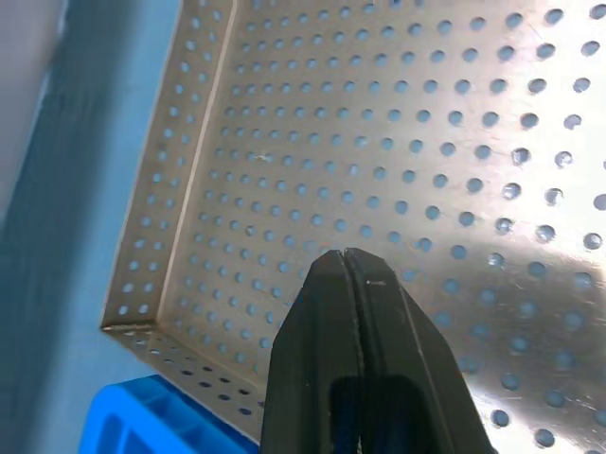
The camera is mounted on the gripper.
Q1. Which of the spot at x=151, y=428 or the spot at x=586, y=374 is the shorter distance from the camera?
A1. the spot at x=586, y=374

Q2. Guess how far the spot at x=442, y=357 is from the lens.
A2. approximately 6.3 cm

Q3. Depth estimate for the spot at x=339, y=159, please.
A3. approximately 19.3 cm

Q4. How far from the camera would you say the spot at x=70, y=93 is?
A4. approximately 35.5 cm

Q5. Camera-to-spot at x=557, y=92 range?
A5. approximately 14.6 cm

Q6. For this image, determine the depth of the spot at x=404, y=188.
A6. approximately 17.3 cm

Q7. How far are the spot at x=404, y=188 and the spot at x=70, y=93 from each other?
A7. approximately 34.7 cm

